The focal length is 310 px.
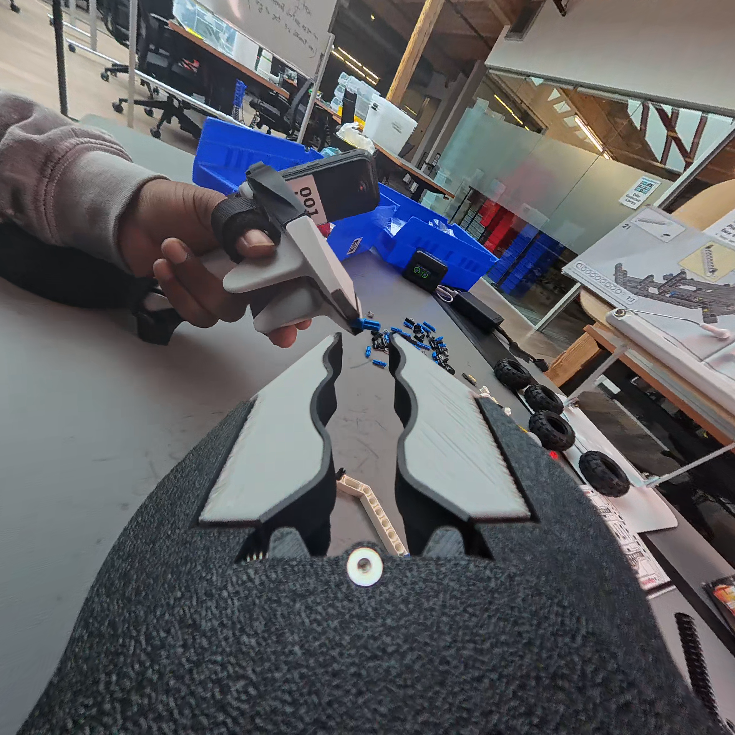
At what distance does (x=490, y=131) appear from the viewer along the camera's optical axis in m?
4.929

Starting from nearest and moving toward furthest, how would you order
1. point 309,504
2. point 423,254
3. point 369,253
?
point 309,504
point 423,254
point 369,253

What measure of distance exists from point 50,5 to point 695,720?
6.912 meters

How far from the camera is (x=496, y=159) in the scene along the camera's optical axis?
479.5 centimetres

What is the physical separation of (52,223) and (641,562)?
1.909 ft

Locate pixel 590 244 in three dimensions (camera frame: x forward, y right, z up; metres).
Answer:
(3.677, 2.653, 1.466)

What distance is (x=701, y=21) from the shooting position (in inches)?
114.36

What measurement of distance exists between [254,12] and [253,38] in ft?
0.336

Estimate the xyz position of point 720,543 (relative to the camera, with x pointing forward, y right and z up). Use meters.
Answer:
(1.772, 2.025, -1.004)

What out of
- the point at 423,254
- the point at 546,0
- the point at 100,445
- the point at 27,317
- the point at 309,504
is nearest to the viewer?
the point at 309,504

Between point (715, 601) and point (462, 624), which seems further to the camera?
point (715, 601)

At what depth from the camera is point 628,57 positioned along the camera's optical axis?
3.352m

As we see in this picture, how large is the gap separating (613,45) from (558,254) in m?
2.210

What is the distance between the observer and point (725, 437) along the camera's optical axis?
1.151 m

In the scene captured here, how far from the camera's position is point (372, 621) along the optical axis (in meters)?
0.046

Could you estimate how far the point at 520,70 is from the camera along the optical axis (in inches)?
172.35

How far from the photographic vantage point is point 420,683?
40 millimetres

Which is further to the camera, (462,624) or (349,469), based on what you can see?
(349,469)

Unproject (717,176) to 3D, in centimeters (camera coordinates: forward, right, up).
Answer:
(306.9, 348.5, 190.9)

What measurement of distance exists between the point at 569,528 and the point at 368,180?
0.263 meters

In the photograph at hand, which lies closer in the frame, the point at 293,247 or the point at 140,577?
the point at 140,577

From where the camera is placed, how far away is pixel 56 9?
1388 millimetres
